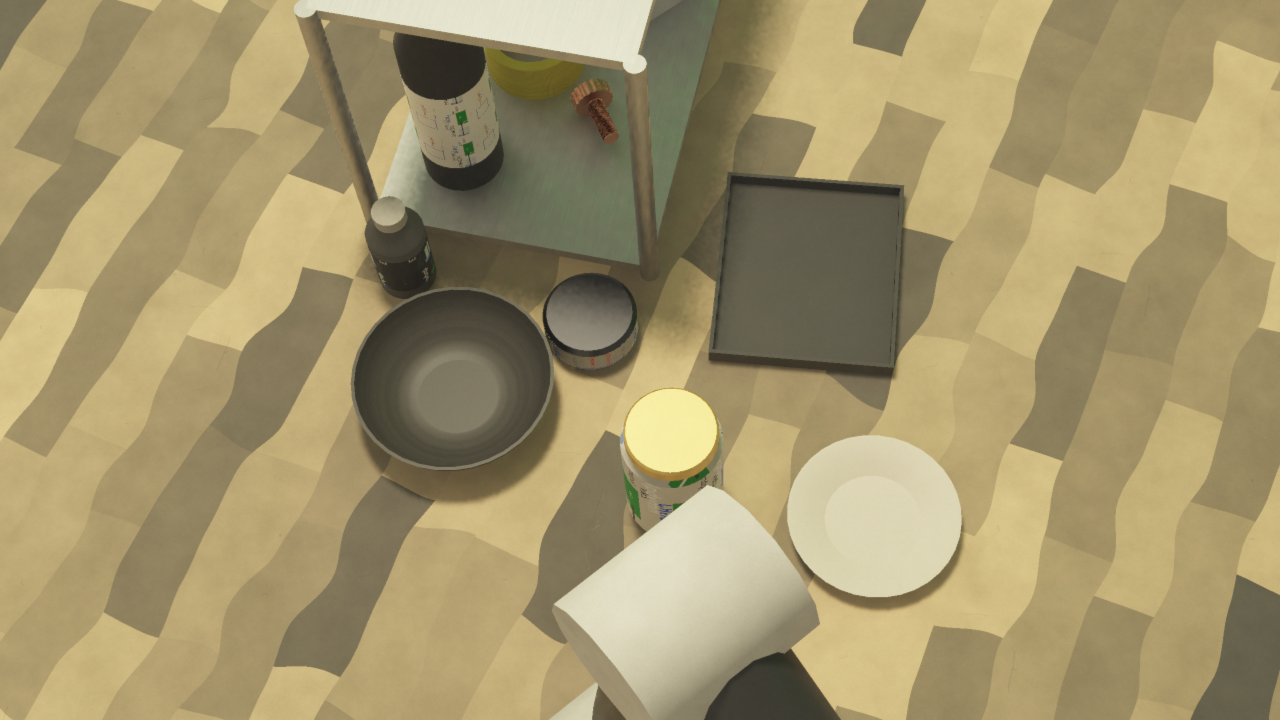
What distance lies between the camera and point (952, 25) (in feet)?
5.89

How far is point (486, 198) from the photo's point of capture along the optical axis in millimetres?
1714

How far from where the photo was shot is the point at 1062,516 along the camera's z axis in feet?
5.13

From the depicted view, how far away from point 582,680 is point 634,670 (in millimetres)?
600

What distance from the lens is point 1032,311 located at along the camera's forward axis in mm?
1652

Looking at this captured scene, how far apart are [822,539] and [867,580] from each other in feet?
0.17

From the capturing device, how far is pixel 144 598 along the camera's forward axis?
5.129 feet

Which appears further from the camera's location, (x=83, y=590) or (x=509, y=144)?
(x=509, y=144)

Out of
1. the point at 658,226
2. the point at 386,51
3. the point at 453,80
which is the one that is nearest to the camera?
the point at 453,80

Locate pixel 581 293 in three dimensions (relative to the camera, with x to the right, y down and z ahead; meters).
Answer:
(-0.053, -0.060, 1.638)

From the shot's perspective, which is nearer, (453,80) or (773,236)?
(453,80)

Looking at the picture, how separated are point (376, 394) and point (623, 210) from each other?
289mm

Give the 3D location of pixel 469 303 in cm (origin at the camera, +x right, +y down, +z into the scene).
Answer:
(-15.4, -5.1, 164.4)

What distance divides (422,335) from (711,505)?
28.50 inches

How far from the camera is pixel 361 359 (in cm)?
161.2

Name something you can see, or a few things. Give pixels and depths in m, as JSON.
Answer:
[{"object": "tray", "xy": [808, 274], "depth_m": 1.674}, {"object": "bowl", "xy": [452, 378], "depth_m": 1.640}]

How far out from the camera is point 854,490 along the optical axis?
157.7 cm

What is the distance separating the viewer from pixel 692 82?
1763 millimetres
